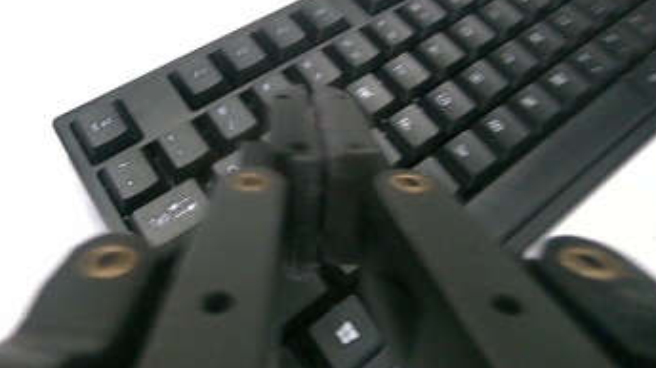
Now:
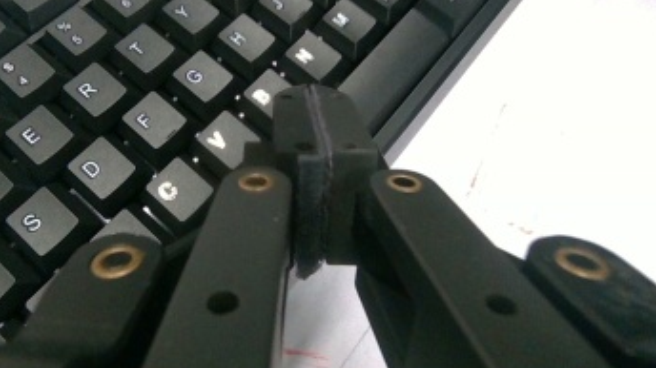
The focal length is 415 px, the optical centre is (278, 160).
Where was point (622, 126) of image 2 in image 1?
out of view
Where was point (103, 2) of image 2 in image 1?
[375, 31]
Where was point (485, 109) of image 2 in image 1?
out of view
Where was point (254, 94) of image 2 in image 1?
[490, 122]
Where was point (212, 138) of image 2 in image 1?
[458, 147]
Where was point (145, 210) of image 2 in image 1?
hidden
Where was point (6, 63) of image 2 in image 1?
[305, 61]
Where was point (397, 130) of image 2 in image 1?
[600, 176]
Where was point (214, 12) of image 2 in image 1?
[459, 54]
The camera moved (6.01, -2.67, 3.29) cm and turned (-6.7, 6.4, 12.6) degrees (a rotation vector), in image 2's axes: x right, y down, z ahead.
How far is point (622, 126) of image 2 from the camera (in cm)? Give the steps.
In image 1: out of view, so can't triangulate
Estimated depth ≈ 14.8 cm
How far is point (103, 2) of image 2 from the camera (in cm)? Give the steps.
In image 1: (375, 31)
Lens distortion: small
Without the rotation = (375, 31) rotated by (6.7, -6.4, -12.6) degrees = (294, -35)
Parallax in x = 294 - 103 = 191 px
Pixels from centre = 294 - 278 = 16 px
Depth = (focal length · move right - pixels from centre · move ahead) / parallax = (415 · 6.01 - 16 · 3.29) / 191 = (2494.15 - 52.64) / 191 = 2441.51 / 191 = 12.8 cm
